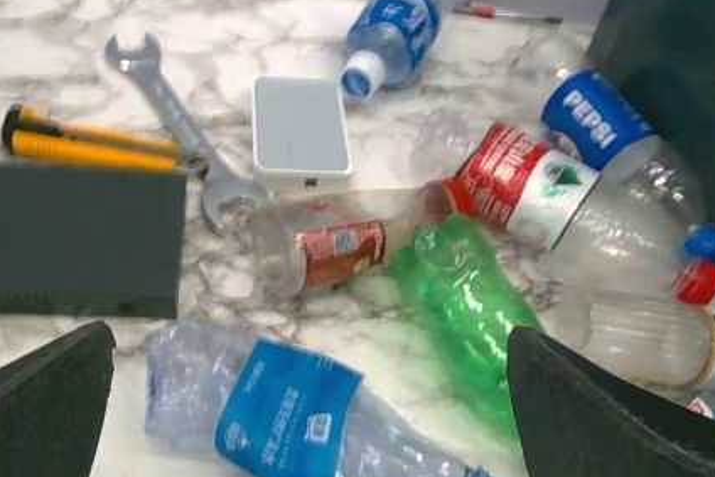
In this frame rotated by 180 degrees, is the green bottle seen at (x=447, y=273) to the left or right of the blue label seen at (x=287, y=408)?
=> Left.
In a horizontally flipped copy of this photo, which side would the green bottle seen at (x=447, y=273) be on compared with the red label seen at (x=339, y=253), left or right?
=> Left.
